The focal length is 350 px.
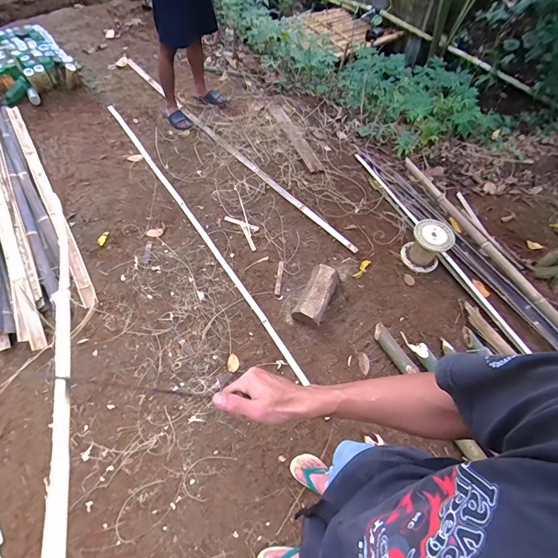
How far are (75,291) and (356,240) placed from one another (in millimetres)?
1440

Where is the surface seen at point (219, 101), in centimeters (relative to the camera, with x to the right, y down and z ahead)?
(-42.4, -126.8, 250.3)

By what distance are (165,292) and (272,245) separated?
1.950 feet

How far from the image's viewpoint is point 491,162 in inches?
82.29

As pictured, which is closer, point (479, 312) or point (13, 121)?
point (479, 312)

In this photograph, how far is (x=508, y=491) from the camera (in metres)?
0.244

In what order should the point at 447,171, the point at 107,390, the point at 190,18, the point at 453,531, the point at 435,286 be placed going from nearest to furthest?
the point at 453,531 < the point at 107,390 < the point at 435,286 < the point at 190,18 < the point at 447,171

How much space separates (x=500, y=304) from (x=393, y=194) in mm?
832

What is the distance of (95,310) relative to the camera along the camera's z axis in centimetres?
166.4

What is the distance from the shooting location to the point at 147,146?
7.288ft

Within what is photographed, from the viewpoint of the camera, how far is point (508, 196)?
202.0cm

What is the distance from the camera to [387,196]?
6.683 feet

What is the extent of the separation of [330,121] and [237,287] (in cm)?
152.3

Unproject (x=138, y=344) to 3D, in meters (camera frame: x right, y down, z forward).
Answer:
(-0.634, 0.296, 1.586)

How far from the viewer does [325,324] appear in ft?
5.416

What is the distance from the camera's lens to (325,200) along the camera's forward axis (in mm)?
2046

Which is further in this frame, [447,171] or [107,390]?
[447,171]

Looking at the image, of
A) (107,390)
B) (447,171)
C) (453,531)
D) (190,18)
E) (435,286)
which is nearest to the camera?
(453,531)

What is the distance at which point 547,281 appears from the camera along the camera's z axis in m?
1.632

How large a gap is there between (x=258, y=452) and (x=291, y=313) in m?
0.602

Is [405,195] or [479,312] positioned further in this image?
[405,195]

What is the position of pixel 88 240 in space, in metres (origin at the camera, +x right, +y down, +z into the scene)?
(-0.999, -0.204, 1.841)

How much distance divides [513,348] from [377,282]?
0.646m
